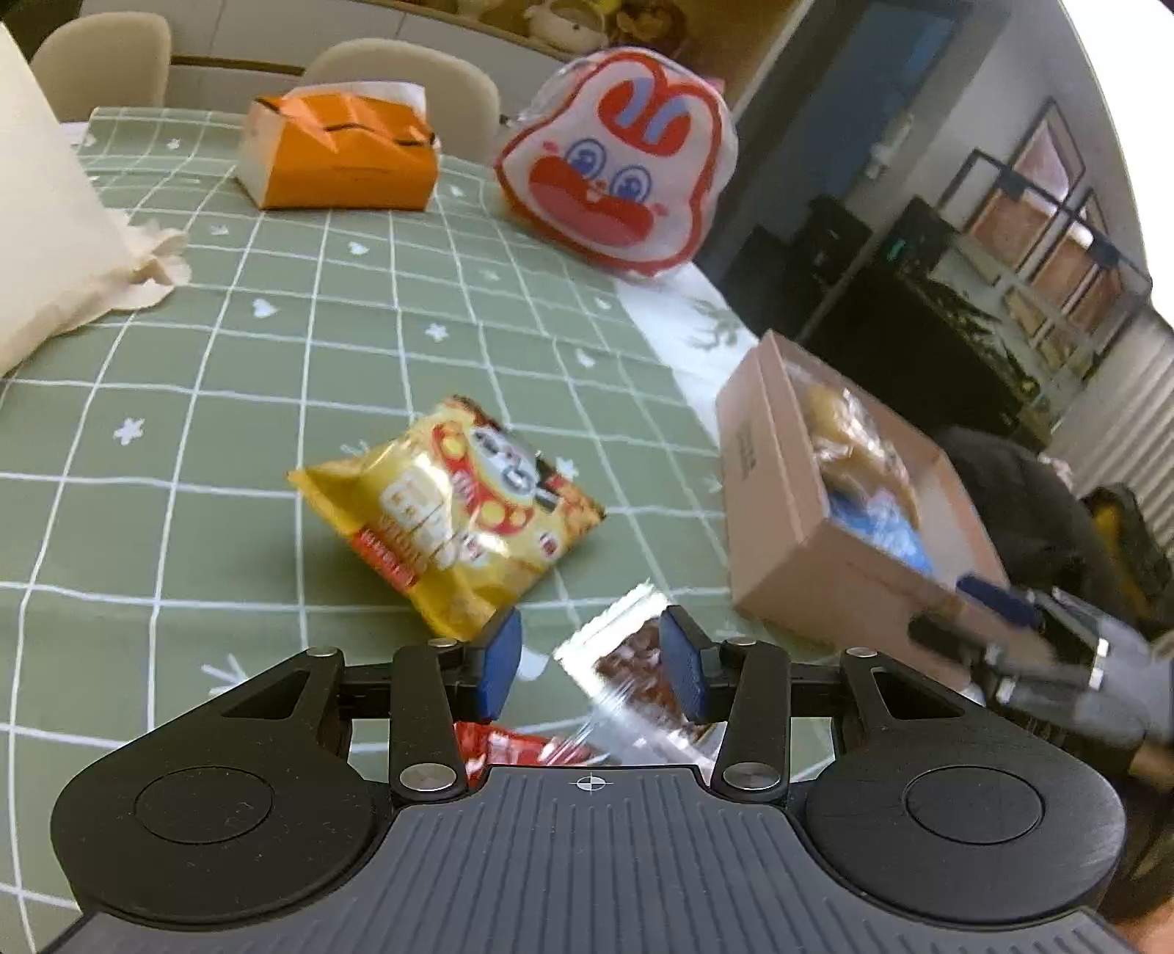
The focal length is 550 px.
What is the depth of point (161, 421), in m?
0.166
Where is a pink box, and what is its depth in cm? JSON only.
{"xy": [771, 500], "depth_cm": 25.4}
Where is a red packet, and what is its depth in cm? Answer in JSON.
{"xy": [514, 749], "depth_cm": 14.6}
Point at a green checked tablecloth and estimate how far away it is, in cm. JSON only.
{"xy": [221, 441], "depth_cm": 17.7}
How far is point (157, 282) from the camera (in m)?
0.210
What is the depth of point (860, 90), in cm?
197.9
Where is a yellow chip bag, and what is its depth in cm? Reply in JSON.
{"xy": [448, 514], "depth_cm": 17.1}
